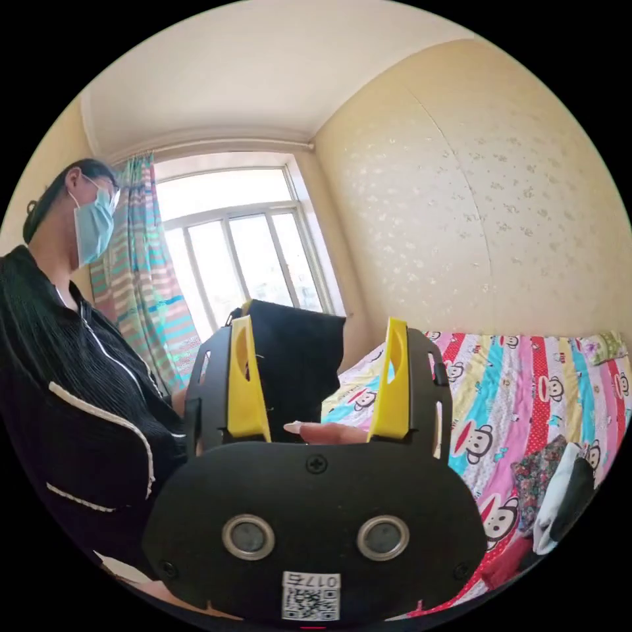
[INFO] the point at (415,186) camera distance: 39.9 inches
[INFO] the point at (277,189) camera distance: 66.0 inches
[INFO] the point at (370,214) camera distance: 56.8 inches
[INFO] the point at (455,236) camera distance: 37.4 inches
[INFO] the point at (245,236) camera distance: 59.9 inches
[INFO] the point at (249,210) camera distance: 58.1 inches
